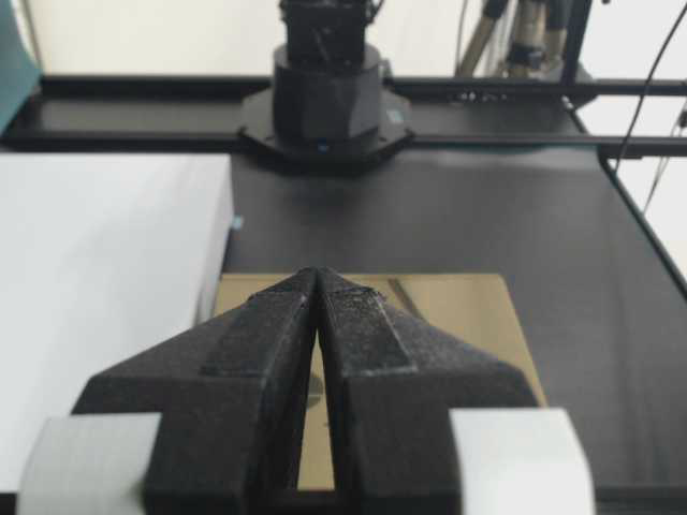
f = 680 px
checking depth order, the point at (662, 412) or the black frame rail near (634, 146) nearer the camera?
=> Of the point at (662, 412) and the black frame rail near (634, 146), the shallower in depth is the point at (662, 412).
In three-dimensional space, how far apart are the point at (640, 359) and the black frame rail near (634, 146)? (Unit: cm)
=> The distance separating the point at (640, 359) and the black frame rail near (634, 146) is roughly 36.9 cm.
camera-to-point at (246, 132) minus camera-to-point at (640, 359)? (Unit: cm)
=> From the camera, the point at (246, 132) is more distant than the point at (640, 359) by 22.6 cm.
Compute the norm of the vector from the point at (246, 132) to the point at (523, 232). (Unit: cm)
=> The distance from the point at (246, 132) to the point at (523, 232) is 27.6 cm.
